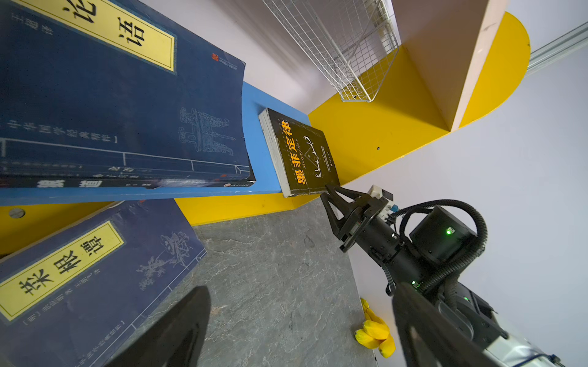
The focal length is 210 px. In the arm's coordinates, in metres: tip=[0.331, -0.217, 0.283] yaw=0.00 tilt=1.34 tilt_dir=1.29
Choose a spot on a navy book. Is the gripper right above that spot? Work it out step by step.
Navy book: at (95, 269)
Spot straight below the gripper: (105, 350)
Gap right in the picture ≈ -0.047 m
Gap up in the picture ≈ 0.060 m
Picture right, in the arm's axes = (cos(yaw), sin(yaw)) = (cos(0.00), sin(0.00)) = (1.000, 0.000)
Picture up, in the arm's axes = (-sin(yaw), cos(yaw)) = (0.000, 1.000)
Move = gap right × picture right + gap up × picture up = -0.047 × (1.000, 0.000) + 0.060 × (0.000, 1.000) = (-0.047, 0.060) m
Target = tip + move = (0.331, -0.217) + (-0.047, 0.060) = (0.284, -0.157) m
Length of the move = √((-0.047)² + 0.060²) = 0.076 m
Lined up (within 0.02 m)? 0.076 ≥ 0.02, so no
